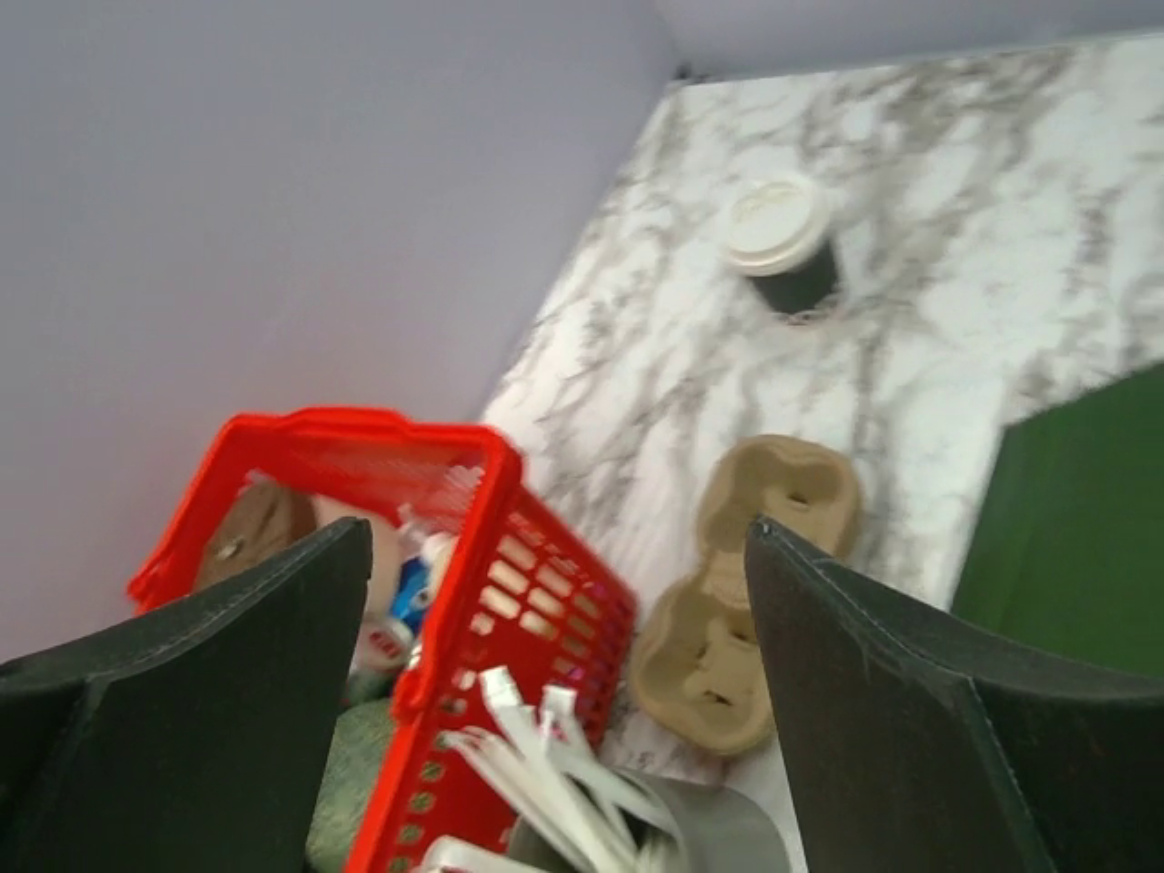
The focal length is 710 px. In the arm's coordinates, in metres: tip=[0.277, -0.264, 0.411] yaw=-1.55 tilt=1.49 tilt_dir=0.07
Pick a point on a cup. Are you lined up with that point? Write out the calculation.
Cup: at (779, 230)
Where the gripper would land, going straight down: (910, 789)
Gap right in the image: about 0.019 m (measured parallel to the ground, though from here the point appears left of the landing spot)
Gap up in the image: about 0.356 m
Image right, in the arm's axes = (cos(yaw), sin(yaw)) = (cos(-1.55), sin(-1.55)) = (0.021, -1.000)
Image up, in the arm's axes = (-sin(yaw), cos(yaw)) = (1.000, 0.021)
Move = gap right * image right + gap up * image up = 0.019 * (0.021, -1.000) + 0.356 * (1.000, 0.021) = (0.356, -0.012) m
New position = tip + move = (0.277, -0.264) + (0.356, -0.012) = (0.633, -0.276) m
Distance to move = sqrt(0.356^2 + (-0.012)^2) = 0.356 m
Lined up (within 0.02 m)? 0.356 >= 0.02, so no
